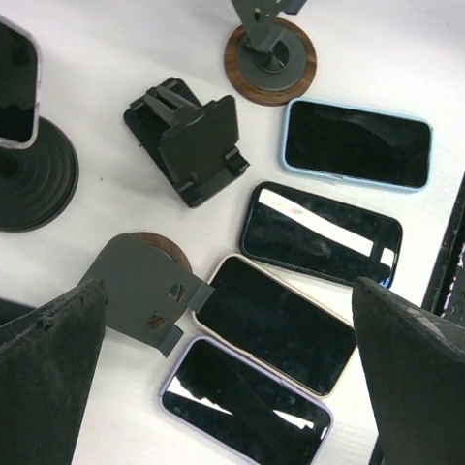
* **width of the blue phone @ (348, 144) in scene (cm):** 8
* **lens-to-black phone stand @ (185, 131) distance (cm):** 31
* **estimated depth of the blue phone @ (348, 144) (cm):** 41
